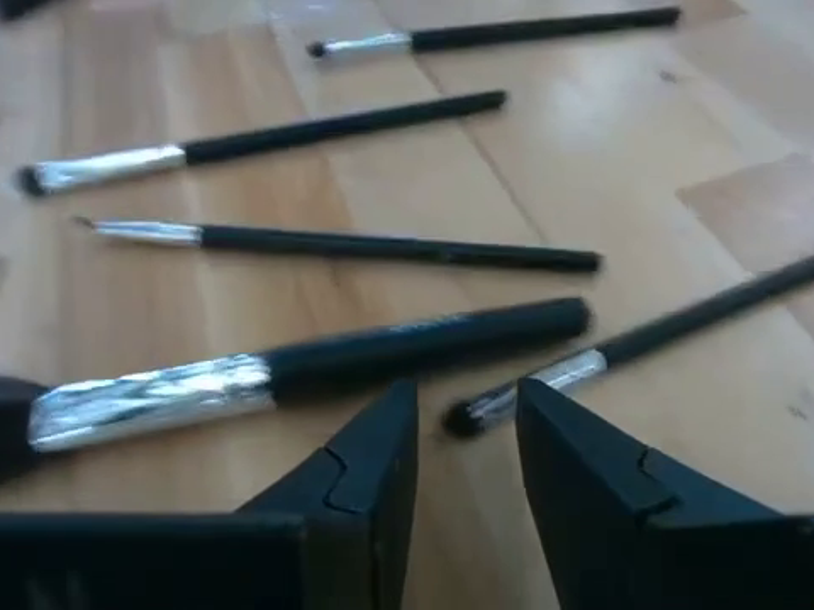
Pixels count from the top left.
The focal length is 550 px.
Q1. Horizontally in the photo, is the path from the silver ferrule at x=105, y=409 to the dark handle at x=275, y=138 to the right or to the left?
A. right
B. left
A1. A. right

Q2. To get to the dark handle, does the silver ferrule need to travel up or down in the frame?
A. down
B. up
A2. B. up

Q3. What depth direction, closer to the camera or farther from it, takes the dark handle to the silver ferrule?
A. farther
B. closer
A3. B. closer

